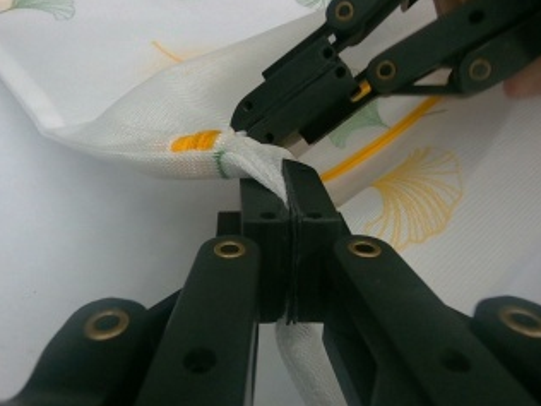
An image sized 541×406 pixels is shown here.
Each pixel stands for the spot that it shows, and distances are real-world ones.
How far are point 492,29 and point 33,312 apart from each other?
6.26 inches

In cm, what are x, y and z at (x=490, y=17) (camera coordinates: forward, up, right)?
(9.5, 4.6, 5.5)

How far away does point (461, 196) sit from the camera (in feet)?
0.590

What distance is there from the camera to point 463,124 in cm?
20.2

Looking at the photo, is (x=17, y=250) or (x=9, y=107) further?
(x=9, y=107)

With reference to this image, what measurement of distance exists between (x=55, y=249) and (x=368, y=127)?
15.1 centimetres

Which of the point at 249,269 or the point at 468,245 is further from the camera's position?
the point at 468,245

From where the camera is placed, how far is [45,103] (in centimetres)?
16.6

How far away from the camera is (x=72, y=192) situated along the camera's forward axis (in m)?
0.146

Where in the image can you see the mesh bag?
(144, 125)

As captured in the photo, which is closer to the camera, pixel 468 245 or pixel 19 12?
pixel 468 245

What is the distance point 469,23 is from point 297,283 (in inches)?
3.15

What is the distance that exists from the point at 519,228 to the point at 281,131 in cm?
13.3

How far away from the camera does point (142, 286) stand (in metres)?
0.132

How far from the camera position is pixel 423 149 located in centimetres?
19.1

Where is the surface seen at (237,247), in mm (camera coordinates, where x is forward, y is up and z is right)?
(67, -8, -6)

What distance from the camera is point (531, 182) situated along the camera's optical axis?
19.2cm

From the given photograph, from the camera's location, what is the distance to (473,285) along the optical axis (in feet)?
0.506
